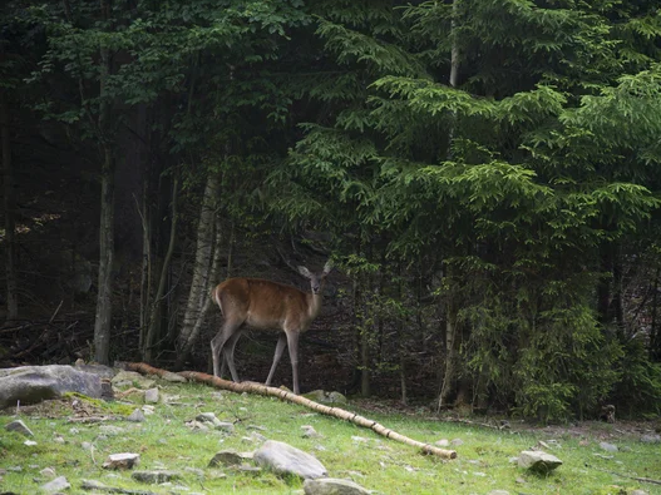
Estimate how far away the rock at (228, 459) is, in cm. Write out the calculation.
Opposite edges: (210, 458), (252, 458)
True size ≈ 31.0 cm
Apparent size = 252 − 210 = 42 px
Focal length ≈ 1830 px
Distance from the camera = focal length × true size / apparent size = 1830 × 31.0 / 42 = 1350.7 cm
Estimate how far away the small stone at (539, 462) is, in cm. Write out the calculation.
Opposite edges: (517, 456), (561, 465)
True size ≈ 38.4 cm
Apparent size = √((561 − 517)² + (465 − 456)²) = 45 px
Distance from the camera = focal length × true size / apparent size = 1830 × 38.4 / 45 = 1561.6 cm
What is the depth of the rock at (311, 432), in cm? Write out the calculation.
Opposite edges: (301, 434), (322, 435)
True size ≈ 19.8 cm
Apparent size = √((322 − 301)² + (435 − 434)²) = 21 px
Distance from the camera = focal length × true size / apparent size = 1830 × 19.8 / 21 = 1725.4 cm
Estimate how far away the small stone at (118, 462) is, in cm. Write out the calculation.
Opposite edges: (104, 461), (139, 461)
True size ≈ 24.6 cm
Apparent size = 139 − 104 = 35 px
Distance from the camera = focal length × true size / apparent size = 1830 × 24.6 / 35 = 1286.2 cm
